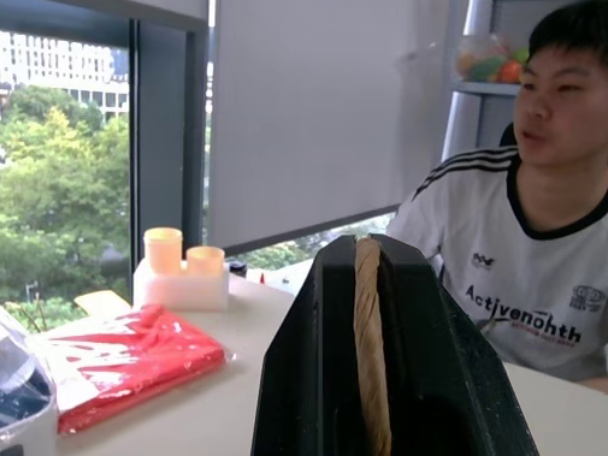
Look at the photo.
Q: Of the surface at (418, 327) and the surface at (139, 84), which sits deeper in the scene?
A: The surface at (139, 84).
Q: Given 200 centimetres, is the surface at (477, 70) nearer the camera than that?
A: Yes.
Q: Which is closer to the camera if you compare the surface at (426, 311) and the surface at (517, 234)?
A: The surface at (426, 311).
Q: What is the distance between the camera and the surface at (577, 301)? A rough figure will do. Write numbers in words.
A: Seventy-five centimetres.
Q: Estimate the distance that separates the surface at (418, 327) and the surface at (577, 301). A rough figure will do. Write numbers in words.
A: Eighty-two centimetres.
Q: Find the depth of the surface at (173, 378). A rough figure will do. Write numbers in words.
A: Fifty-three centimetres.
